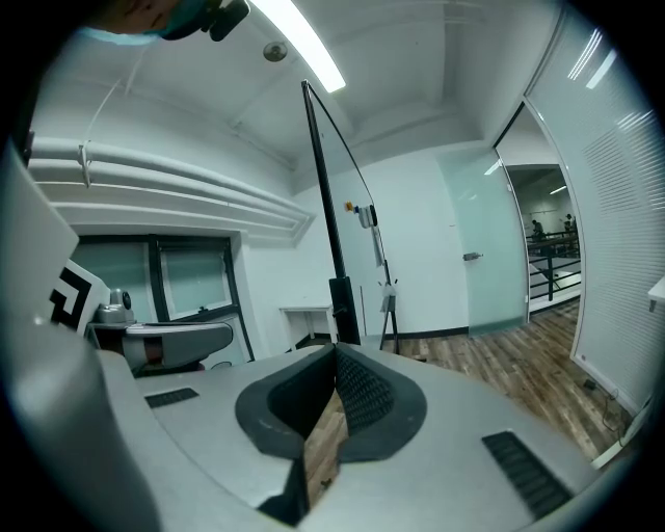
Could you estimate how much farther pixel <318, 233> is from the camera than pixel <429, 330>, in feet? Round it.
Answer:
Around 2 feet deeper.
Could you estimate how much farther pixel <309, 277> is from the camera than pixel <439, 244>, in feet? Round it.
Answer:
Around 3 feet deeper.
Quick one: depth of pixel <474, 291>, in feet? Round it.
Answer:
5 feet, roughly.
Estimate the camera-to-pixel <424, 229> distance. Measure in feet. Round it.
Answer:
Estimated at 6 feet.
